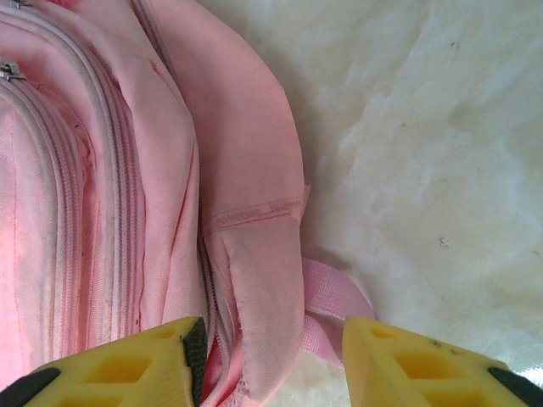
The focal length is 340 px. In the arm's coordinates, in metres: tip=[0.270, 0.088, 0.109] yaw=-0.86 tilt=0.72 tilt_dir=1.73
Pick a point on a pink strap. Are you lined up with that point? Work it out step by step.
Pink strap: pixel (335, 292)
Where the gripper would land, going straight down: (387, 259)
Offset right in the image ≈ -0.021 m
Offset up in the image ≈ -0.018 m
Image right, in the arm's axes = (cos(yaw), sin(yaw)) = (cos(-0.86), sin(-0.86)) = (0.652, -0.758)
Image up, in the arm's axes = (-sin(yaw), cos(yaw)) = (0.758, 0.652)
Move = offset right · image right + offset up · image up = -0.021 · (0.652, -0.758) + (-0.018) · (0.758, 0.652) = (-0.027, 0.004) m
Target = tip + move = (0.270, 0.088) + (-0.027, 0.004) = (0.243, 0.092) m
Length of the move = √((-0.027)² + 0.004²) = 0.027 m
Lined up (within 0.02 m)? 0.027 ≥ 0.02, so no
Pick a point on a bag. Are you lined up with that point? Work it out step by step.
Bag: pixel (128, 170)
Where the gripper would land, going straight down: (387, 259)
Offset right in the image ≈ -0.084 m
Offset up in the image ≈ 0.046 m
Image right, in the arm's axes = (cos(yaw), sin(yaw)) = (cos(-0.86), sin(-0.86)) = (0.652, -0.758)
Image up, in the arm's axes = (-sin(yaw), cos(yaw)) = (0.758, 0.652)
Move = offset right · image right + offset up · image up = -0.084 · (0.652, -0.758) + 0.046 · (0.758, 0.652) = (-0.020, 0.094) m
Target = tip + move = (0.270, 0.088) + (-0.020, 0.094) = (0.250, 0.182) m
Length of the move = √((-0.020)² + 0.094²) = 0.096 m
Lined up (within 0.02 m)? 0.096 ≥ 0.02, so no
